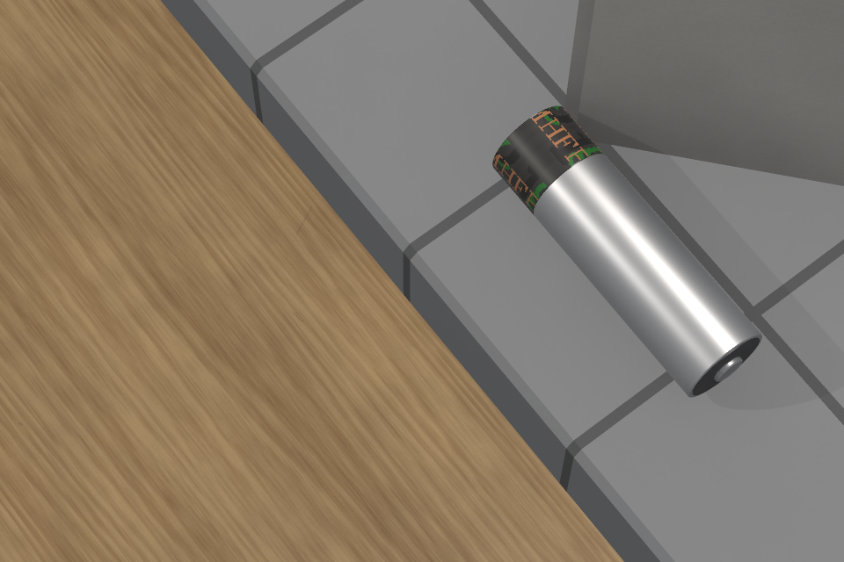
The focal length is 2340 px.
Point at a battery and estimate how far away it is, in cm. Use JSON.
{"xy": [626, 251], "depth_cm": 51.0}
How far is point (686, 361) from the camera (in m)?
0.504
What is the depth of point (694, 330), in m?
0.503
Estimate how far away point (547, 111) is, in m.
0.523
